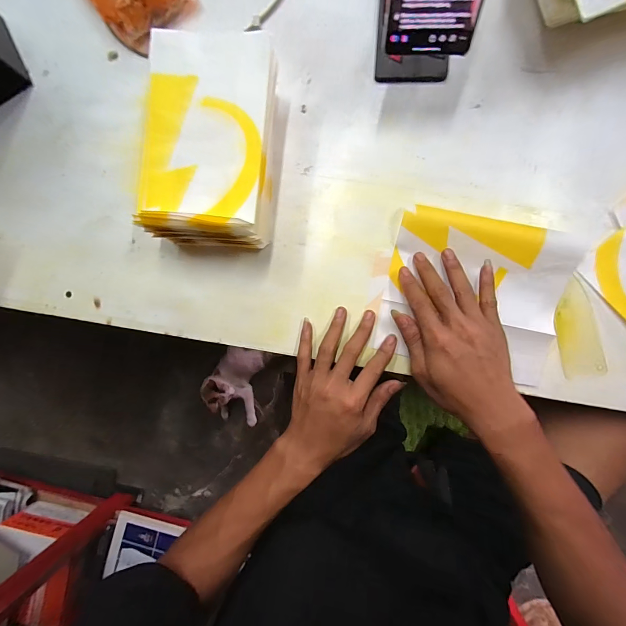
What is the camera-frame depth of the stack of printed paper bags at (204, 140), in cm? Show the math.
Opposite edges: (209, 32), (203, 244)
Physical size parallel to the image plane ≈ 22.3 cm
Size in pixels = √((209 − 203)² + (244 − 32)²) = 212 px
Focal length ≈ 320 px
Distance = focal length × physical size ÷ size in pixels = 320 × 22.3 ÷ 212 = 33.7 cm
